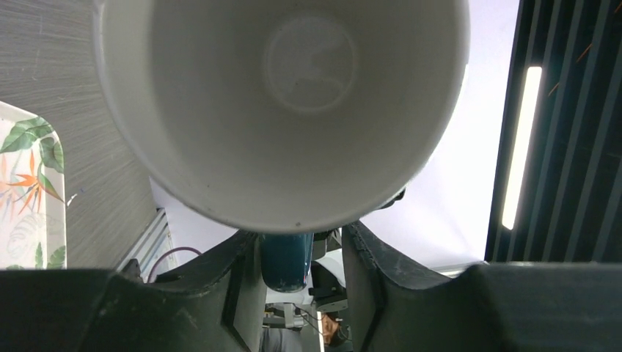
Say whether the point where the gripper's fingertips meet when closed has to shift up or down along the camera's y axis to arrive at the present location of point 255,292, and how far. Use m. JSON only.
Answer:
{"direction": "down", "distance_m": 0.018}

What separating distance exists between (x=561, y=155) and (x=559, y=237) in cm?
56.4

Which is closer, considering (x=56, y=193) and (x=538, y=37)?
(x=56, y=193)

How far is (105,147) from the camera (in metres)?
0.557

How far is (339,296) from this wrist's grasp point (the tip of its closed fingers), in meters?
0.416

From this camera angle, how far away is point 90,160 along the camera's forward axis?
50.7 cm

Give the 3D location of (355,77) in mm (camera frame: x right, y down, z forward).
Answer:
(15, -34, 108)

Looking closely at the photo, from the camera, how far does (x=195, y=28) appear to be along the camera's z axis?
0.282 ft

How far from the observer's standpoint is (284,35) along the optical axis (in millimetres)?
104

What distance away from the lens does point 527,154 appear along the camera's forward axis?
7.153 feet

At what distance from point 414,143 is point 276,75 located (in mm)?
55

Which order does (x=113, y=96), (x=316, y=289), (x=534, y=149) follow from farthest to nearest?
(x=534, y=149) > (x=316, y=289) > (x=113, y=96)

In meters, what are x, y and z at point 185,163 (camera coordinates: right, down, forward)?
(-0.032, -0.004, 0.081)

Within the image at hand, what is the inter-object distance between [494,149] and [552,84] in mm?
1614

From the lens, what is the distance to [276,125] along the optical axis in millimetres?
105

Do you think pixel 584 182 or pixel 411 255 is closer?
pixel 411 255

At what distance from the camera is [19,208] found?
355mm

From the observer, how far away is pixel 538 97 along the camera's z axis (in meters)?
2.052

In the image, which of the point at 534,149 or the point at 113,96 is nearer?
the point at 113,96

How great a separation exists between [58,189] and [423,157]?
0.485 m

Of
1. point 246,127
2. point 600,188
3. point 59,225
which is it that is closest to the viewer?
point 246,127

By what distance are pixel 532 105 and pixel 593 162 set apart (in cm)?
49.4

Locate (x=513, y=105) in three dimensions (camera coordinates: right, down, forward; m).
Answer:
(1.396, -0.496, 2.159)

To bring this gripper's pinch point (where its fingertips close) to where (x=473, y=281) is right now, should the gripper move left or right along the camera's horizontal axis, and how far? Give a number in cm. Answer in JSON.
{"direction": "right", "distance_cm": 2.0}

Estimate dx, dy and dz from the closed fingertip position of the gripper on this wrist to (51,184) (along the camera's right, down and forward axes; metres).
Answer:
(-0.330, -0.010, 0.253)

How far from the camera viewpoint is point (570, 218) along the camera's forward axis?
6.830 ft

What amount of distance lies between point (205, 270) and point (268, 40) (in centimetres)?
7.3
